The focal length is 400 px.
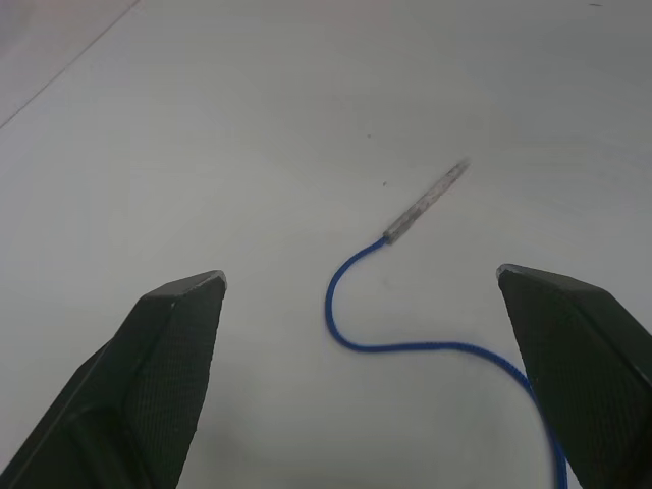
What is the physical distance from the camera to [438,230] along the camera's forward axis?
0.528ft

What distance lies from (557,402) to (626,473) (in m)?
0.016

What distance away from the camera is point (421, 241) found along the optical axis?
0.523 ft

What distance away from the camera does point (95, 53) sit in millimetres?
280

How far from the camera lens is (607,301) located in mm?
71

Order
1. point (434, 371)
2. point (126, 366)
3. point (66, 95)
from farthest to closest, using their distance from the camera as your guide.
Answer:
point (66, 95) > point (434, 371) > point (126, 366)

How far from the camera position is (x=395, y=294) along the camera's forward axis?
5.87 inches

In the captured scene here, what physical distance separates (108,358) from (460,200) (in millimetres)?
143

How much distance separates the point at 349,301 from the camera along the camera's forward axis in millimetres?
151

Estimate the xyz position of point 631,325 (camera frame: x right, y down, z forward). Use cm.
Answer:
(5.0, 1.3, 6.5)

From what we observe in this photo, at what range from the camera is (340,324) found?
5.74 inches

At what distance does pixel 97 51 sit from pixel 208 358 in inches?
11.21

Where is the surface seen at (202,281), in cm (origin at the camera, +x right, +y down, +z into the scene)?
(-2.7, 0.8, 8.7)

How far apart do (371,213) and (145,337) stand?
0.120 metres

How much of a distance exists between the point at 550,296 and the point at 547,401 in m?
0.022

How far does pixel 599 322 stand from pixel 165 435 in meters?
0.075

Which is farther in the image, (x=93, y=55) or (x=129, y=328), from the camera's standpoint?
(x=93, y=55)

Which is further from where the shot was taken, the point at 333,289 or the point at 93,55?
the point at 93,55

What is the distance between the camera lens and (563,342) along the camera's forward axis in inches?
2.87

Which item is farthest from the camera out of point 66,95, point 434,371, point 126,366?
point 66,95

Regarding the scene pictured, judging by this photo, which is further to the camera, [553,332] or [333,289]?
[333,289]

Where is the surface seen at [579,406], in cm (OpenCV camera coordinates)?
(4.4, 2.9, 6.9)

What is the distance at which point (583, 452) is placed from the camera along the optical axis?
6.9 cm
